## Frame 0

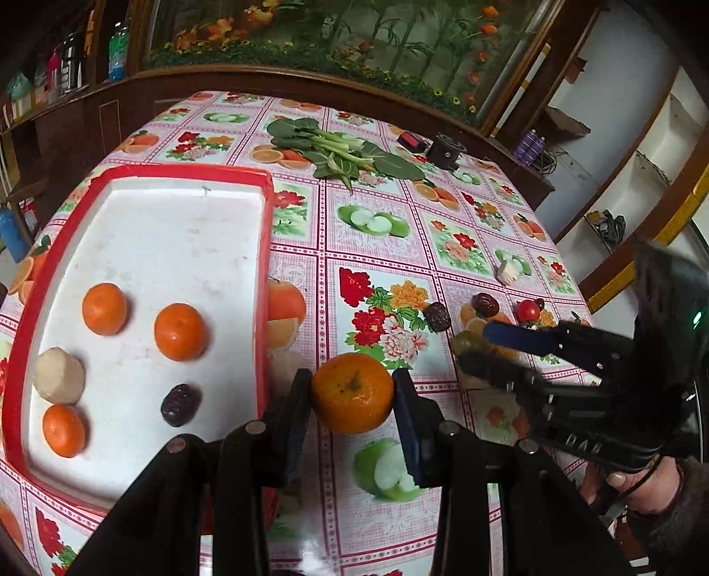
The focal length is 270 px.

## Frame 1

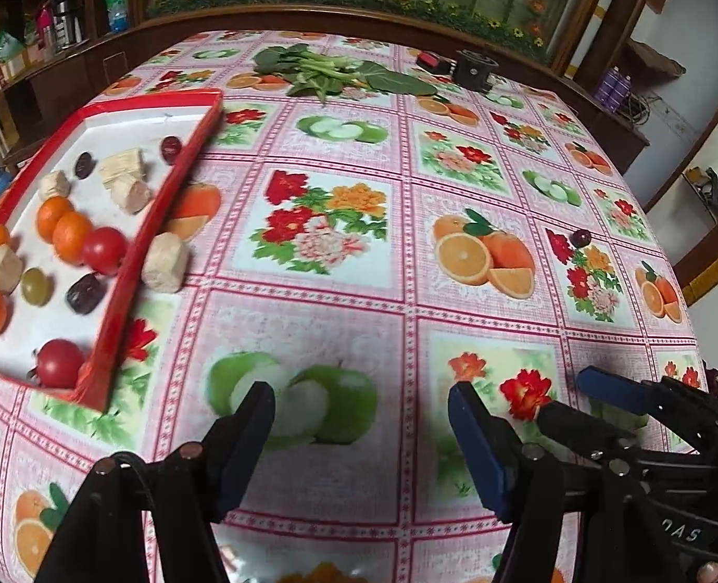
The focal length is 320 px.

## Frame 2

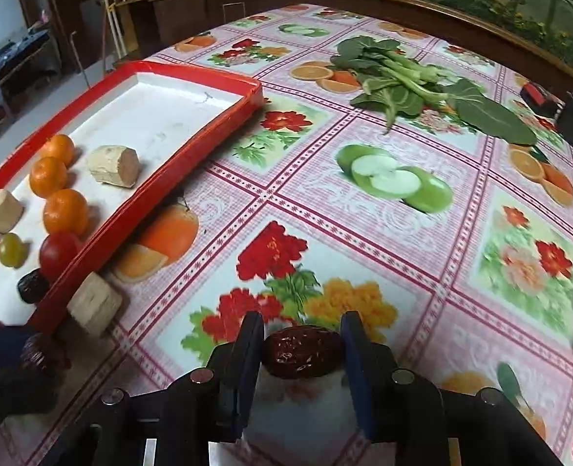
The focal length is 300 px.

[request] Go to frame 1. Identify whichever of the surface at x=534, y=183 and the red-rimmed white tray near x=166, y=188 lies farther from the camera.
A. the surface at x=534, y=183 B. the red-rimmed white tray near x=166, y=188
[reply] A
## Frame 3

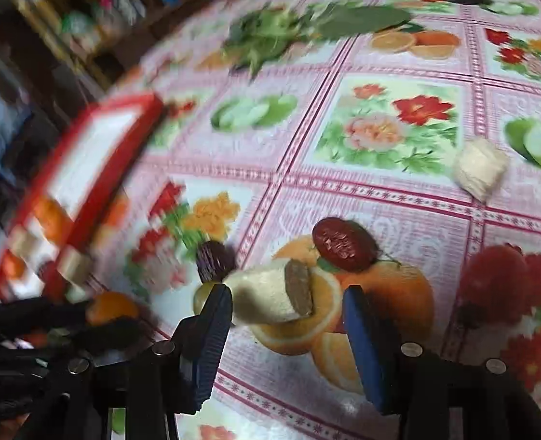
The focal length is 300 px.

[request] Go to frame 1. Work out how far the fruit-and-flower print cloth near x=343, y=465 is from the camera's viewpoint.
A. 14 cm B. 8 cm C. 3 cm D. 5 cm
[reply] A
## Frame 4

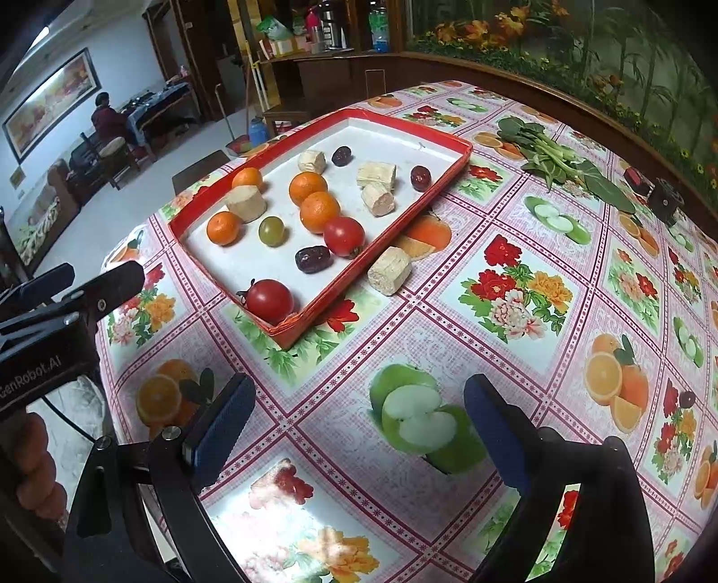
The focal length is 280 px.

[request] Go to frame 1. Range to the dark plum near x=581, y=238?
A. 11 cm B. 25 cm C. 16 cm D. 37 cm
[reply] B
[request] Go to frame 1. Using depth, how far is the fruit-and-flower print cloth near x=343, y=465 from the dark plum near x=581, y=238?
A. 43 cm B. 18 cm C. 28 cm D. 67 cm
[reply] C
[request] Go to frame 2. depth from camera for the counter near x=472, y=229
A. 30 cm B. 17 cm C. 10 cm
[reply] B
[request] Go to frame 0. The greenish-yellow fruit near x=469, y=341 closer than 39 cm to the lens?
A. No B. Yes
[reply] B
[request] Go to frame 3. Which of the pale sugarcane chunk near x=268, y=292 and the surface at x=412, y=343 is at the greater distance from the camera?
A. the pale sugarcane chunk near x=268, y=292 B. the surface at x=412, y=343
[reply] A
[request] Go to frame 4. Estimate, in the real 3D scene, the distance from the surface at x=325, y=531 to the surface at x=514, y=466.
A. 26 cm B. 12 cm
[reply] B
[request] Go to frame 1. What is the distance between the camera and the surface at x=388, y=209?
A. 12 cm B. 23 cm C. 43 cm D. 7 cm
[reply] B
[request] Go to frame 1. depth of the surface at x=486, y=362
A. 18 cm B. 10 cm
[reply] A
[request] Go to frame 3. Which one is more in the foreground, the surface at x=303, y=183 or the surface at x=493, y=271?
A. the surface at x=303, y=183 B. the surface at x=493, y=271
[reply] B
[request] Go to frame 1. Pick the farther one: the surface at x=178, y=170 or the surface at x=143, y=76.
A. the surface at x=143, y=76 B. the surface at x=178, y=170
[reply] A
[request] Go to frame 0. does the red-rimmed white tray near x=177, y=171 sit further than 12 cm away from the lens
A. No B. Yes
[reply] B
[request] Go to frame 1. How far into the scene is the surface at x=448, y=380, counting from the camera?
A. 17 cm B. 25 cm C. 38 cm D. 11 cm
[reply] A
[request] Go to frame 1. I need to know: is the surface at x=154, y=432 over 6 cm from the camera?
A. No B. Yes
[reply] B
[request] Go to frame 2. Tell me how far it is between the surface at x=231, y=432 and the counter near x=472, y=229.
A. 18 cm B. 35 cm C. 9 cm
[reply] A
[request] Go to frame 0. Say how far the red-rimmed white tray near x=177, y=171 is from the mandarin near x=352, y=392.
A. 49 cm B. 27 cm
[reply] B
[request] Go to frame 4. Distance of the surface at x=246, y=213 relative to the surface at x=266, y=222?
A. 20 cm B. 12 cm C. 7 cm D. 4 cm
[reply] D
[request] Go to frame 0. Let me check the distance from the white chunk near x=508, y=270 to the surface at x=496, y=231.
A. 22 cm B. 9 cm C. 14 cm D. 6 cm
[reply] C
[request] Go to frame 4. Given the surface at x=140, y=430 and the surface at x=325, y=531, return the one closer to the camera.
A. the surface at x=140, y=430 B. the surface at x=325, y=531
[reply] B
